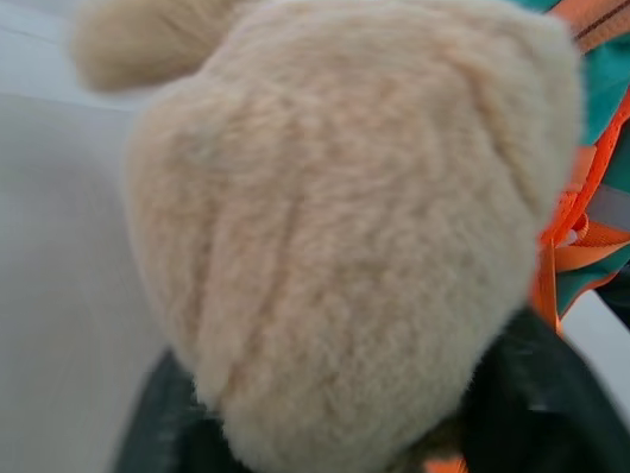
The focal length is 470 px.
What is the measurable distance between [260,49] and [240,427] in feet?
0.164

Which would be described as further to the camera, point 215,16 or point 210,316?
point 215,16

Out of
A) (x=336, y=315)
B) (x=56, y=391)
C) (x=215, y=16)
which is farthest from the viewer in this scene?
(x=56, y=391)

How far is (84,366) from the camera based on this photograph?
0.406 feet

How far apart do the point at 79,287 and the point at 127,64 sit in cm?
7.6

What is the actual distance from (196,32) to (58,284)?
8.8 centimetres

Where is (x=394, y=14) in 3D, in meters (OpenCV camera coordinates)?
(0.011, -0.030, 0.063)

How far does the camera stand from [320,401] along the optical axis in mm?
55

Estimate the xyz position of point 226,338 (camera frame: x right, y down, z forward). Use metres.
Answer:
(-0.011, 0.012, 0.057)

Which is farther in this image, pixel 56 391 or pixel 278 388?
pixel 56 391

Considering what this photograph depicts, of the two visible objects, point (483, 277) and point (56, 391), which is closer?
point (483, 277)

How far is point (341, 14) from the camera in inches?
2.55

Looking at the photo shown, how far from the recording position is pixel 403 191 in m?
0.055

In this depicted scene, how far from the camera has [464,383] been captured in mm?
62

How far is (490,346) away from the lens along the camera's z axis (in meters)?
0.064

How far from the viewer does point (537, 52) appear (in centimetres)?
6.1

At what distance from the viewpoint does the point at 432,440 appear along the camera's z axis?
66mm

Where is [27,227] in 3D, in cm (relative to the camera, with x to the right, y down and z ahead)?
(-8.7, -0.3, 13.9)

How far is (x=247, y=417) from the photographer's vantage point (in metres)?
0.057

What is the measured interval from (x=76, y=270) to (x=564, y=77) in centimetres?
13.5

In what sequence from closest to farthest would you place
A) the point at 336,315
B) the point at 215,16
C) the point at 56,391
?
the point at 336,315 < the point at 215,16 < the point at 56,391

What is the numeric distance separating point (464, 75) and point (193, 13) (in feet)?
0.176

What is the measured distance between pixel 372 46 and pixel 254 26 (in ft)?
0.066
